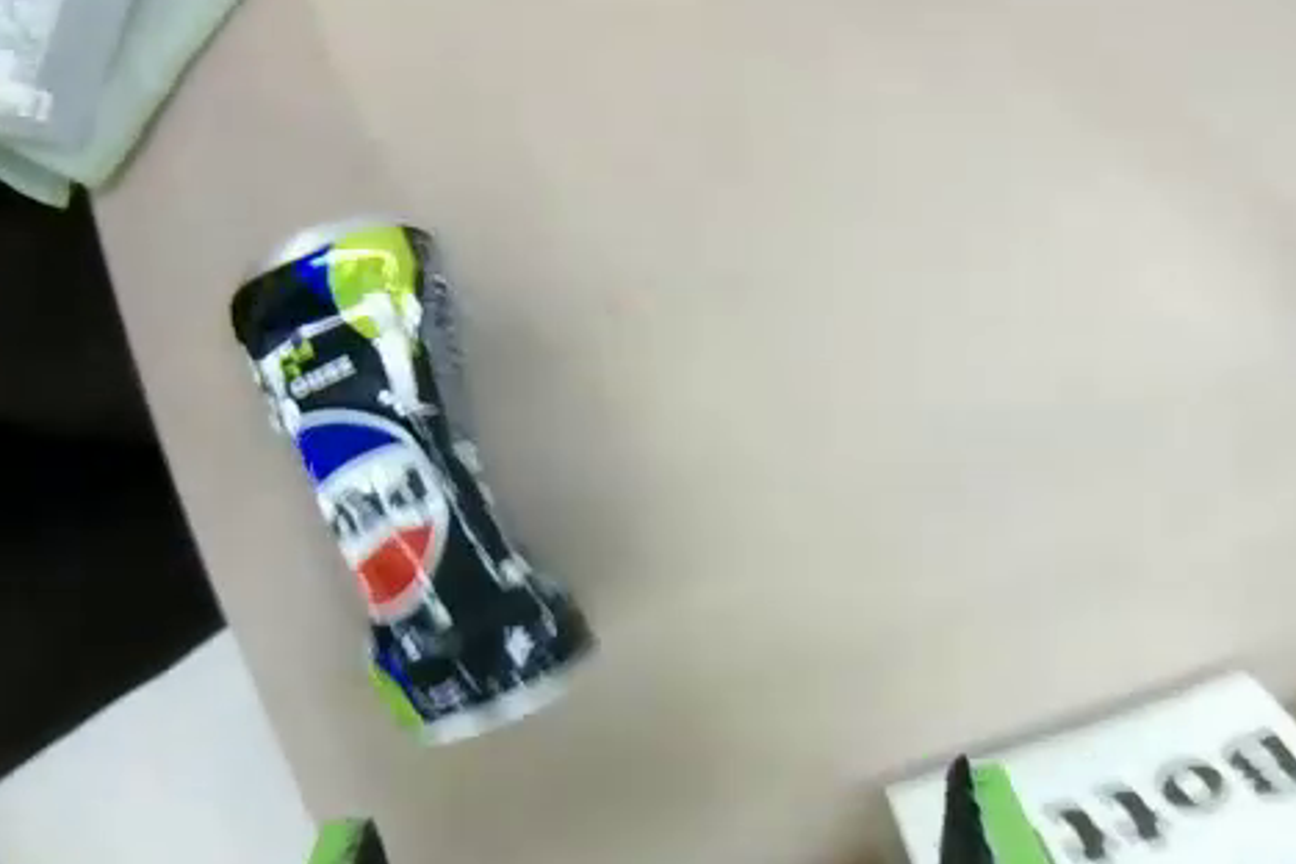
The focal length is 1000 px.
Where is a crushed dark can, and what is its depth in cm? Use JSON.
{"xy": [397, 491], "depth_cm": 21.0}
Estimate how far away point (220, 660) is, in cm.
119.2
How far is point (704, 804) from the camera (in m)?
0.26
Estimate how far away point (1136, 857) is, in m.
0.20
